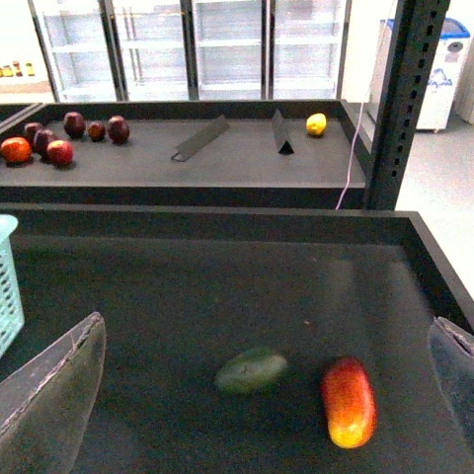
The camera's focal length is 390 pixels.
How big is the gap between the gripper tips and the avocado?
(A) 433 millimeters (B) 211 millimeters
A
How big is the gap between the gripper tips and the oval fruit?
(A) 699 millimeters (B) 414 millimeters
B
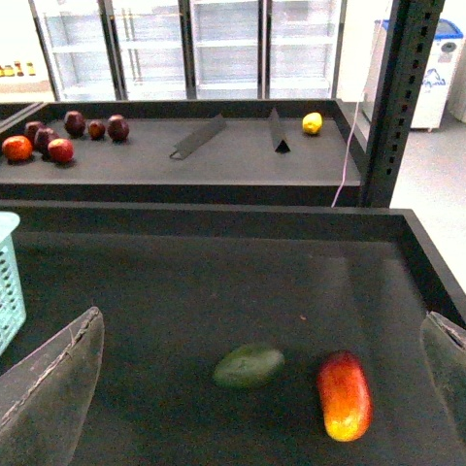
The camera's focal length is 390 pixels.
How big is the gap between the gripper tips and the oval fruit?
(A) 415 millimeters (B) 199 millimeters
A
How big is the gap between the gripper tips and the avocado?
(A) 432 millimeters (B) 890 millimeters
A
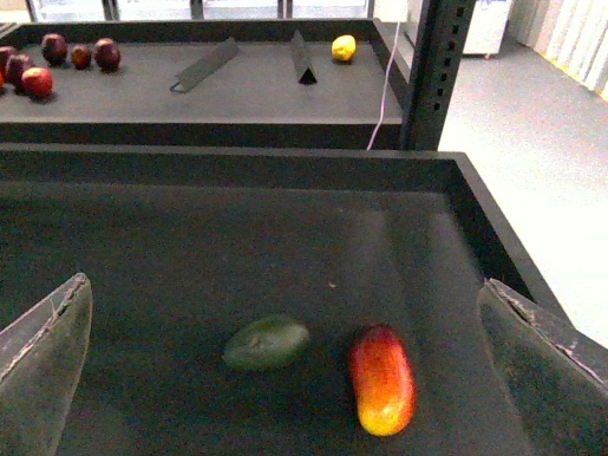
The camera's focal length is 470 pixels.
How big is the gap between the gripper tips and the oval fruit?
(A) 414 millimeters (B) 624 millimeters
A
